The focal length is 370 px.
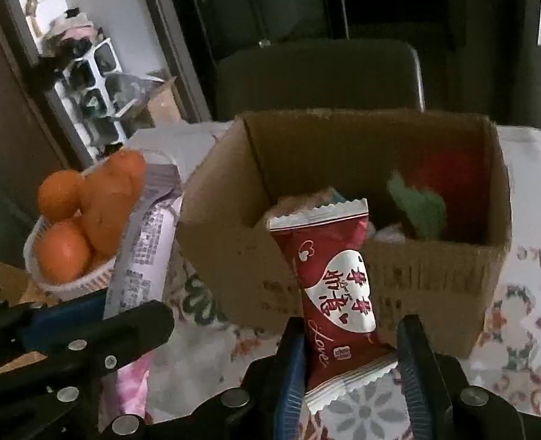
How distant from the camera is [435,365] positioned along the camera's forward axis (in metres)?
0.08

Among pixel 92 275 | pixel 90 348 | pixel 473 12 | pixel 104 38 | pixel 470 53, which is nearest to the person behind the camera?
pixel 90 348

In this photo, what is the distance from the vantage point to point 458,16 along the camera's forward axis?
3.831ft

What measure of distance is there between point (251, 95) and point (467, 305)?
543 millimetres

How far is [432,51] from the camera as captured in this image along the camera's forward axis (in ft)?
4.33

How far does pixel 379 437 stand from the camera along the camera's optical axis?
0.25 metres

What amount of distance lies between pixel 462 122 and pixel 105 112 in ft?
5.90

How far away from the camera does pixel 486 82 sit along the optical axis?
131.1cm

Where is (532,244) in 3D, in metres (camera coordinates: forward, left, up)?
(0.322, -0.275, -0.025)

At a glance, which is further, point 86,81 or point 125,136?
point 125,136

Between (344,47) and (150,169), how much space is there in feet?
1.61

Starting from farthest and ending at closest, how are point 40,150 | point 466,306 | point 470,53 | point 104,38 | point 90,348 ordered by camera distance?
point 40,150 > point 104,38 > point 470,53 > point 466,306 > point 90,348

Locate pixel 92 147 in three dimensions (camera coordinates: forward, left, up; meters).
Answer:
(1.928, 1.033, 0.405)

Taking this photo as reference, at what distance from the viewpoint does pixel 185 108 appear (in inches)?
70.15

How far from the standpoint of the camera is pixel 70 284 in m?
0.37

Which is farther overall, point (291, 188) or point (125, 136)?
point (125, 136)

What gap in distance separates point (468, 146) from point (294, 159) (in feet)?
0.54

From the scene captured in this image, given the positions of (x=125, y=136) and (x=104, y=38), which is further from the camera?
(x=125, y=136)

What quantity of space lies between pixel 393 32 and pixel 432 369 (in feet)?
5.05

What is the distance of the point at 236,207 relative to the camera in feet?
1.16

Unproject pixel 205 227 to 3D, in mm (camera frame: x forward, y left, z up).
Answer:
(247, 43, -5)

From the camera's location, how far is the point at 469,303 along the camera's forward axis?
0.20 meters

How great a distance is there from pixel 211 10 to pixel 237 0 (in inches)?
5.70
